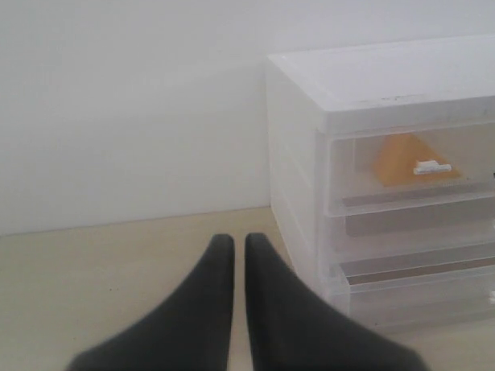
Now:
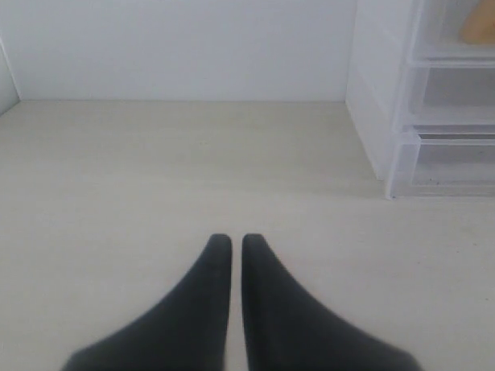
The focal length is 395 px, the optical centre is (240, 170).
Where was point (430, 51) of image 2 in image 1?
[342, 195]
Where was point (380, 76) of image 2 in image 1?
[298, 207]
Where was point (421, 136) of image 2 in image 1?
[348, 280]
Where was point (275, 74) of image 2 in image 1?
[194, 190]
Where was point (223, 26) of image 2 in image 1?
[130, 149]
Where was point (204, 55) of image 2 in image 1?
[112, 178]
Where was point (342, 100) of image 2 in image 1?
[268, 208]
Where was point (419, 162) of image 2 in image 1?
[352, 306]
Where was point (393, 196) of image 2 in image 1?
hidden
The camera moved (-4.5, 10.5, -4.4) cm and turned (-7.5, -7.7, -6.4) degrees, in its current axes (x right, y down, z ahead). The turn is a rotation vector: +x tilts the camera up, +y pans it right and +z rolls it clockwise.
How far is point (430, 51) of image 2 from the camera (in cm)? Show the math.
In image 1: (342, 195)
Lens distortion: small
Corrected for the turn = (342, 195) rotated by (7.5, 7.7, 6.4) degrees = (400, 158)
Disparity in y = 158 - 51 = 107 px
Pixels from centre = 158 - 170 = -12 px
Depth = (focal length * move down - pixels from centre * move ahead) / disparity = (395 * 10.5 - (-12) * (-4.4)) / 107 = (4147.5 - 52.8) / 107 = 4094.7 / 107 = 38.3 cm
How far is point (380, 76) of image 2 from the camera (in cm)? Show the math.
In image 1: (298, 207)
Lens distortion: small
Corrected for the turn = (298, 207) rotated by (7.5, 7.7, 6.4) degrees = (351, 165)
Disparity in y = 165 - 76 = 89 px
Pixels from centre = 165 - 170 = -5 px
Depth = (focal length * move down - pixels from centre * move ahead) / disparity = (395 * 10.5 - (-5) * (-4.4)) / 89 = (4147.5 - 22) / 89 = 4125.5 / 89 = 46.4 cm
